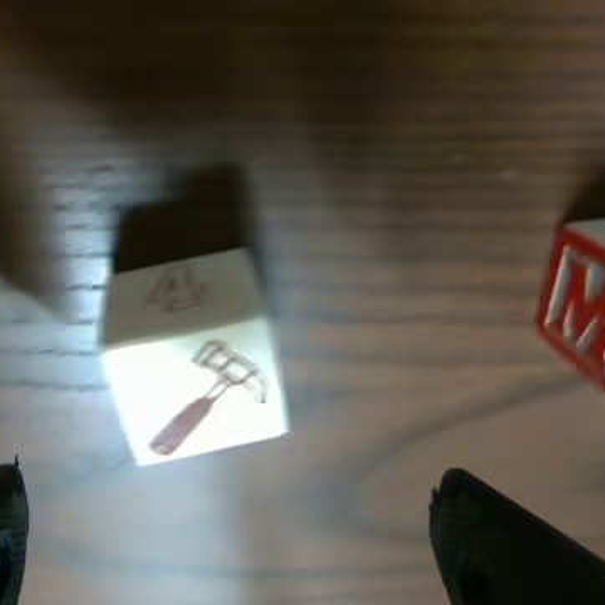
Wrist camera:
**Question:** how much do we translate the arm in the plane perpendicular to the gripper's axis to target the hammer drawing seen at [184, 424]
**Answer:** Left 0.8cm, up 0.7cm

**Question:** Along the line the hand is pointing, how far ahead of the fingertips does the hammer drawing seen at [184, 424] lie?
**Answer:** About 1.1cm

